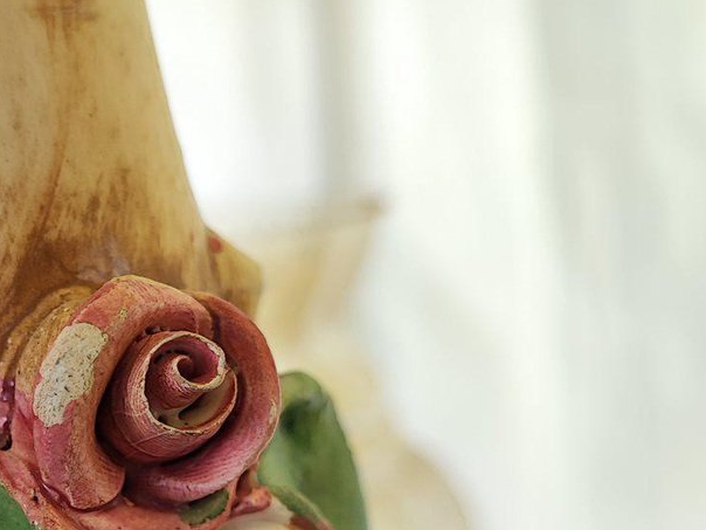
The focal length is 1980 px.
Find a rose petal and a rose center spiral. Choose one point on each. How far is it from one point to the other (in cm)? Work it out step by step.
Rose petal: pixel (90, 380), depth ≈ 23.8 cm
Rose center spiral: pixel (168, 397), depth ≈ 24.0 cm
Gap in the image plane ≈ 1.0 cm
Depth gap = 24.0 − 23.8 = 0.2 cm
Straight-line distance = √(gap in the image plane² + depth gap²) = √(1.0² + 0.2²) = 1.0 cm
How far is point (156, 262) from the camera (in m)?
0.267
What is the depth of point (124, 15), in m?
0.266
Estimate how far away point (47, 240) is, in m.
0.260
